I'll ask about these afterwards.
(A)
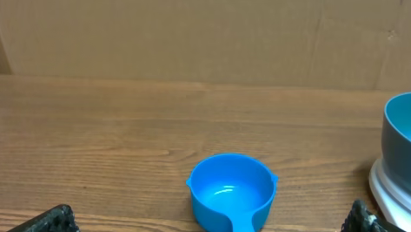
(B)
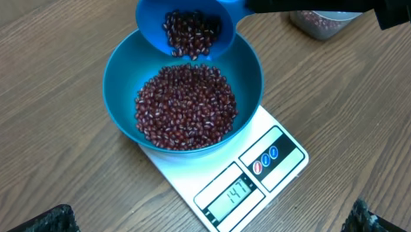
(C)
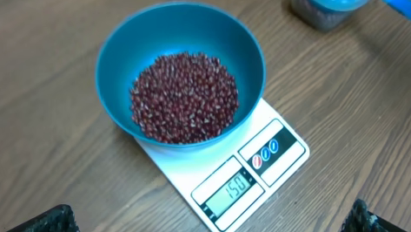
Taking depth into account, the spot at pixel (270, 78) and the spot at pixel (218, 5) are 15 centimeters apart.
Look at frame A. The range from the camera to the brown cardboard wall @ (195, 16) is 56 centimeters.
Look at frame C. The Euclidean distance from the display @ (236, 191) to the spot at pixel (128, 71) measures 18 centimeters.
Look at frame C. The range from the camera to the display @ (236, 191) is 31 centimeters.
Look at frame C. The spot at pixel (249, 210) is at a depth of 31 centimeters.
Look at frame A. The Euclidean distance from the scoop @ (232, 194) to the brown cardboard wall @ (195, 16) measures 38 centimeters.
